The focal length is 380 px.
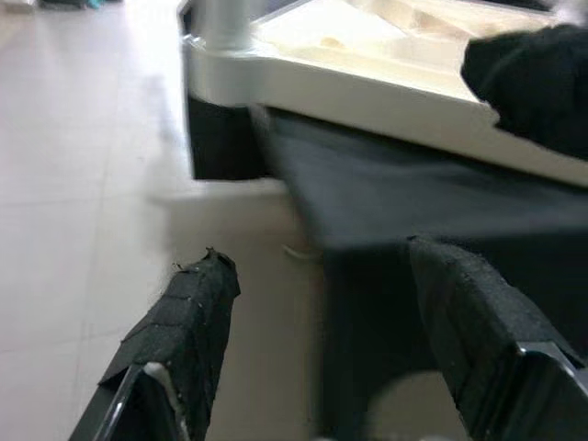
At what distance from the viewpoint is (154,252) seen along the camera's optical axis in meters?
1.029

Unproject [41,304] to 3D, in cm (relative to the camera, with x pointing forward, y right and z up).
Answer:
(88.3, -61.7, -19.8)

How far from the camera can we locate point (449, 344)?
0.079 m

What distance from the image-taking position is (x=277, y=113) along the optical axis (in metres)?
0.305

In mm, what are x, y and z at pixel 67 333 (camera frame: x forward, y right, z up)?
(841, -529, -255)

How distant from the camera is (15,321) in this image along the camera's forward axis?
84.9 cm

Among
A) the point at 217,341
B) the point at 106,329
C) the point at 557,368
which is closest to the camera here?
the point at 557,368

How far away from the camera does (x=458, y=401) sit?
0.075m

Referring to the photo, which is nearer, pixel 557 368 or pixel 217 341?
pixel 557 368

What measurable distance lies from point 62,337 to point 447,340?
3.191ft

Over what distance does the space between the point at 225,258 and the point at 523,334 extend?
0.068 metres

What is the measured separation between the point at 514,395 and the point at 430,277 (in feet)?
0.100

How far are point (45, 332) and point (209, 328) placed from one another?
97.3cm

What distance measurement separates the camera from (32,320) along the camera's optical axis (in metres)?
0.854

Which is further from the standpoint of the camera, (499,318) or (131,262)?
(131,262)

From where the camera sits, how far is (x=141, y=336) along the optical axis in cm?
6.8

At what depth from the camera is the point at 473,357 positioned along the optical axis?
70 mm

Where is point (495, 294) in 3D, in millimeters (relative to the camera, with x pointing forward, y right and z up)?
(71, 37, -14)

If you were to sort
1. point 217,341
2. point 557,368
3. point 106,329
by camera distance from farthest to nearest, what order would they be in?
point 106,329 > point 217,341 > point 557,368

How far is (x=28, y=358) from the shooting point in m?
0.797

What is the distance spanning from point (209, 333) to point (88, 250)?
1.089 m

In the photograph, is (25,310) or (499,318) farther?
(25,310)

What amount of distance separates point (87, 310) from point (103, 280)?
0.085 meters
